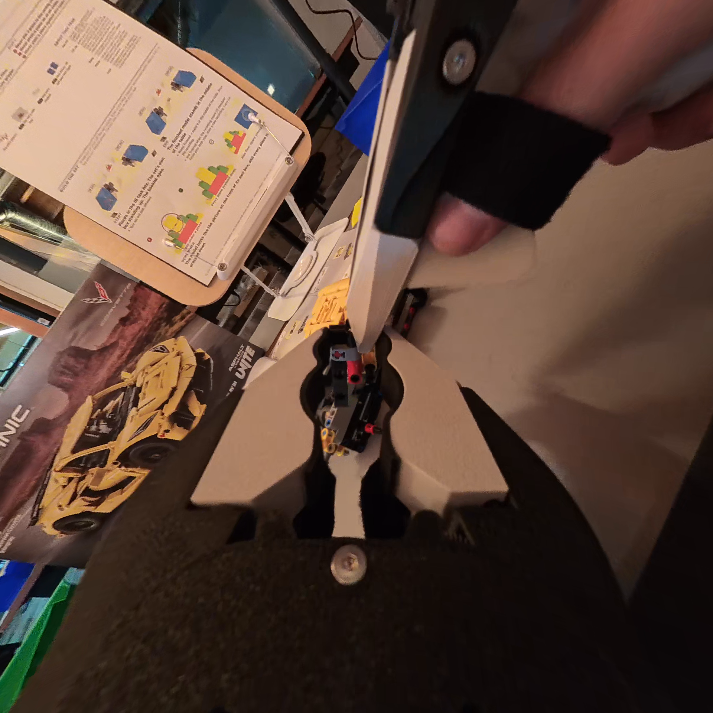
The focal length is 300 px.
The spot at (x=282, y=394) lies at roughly 9 cm from the camera.
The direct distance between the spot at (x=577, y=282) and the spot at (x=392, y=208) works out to 16 cm.
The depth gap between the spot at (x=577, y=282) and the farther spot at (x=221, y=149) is 27 cm.
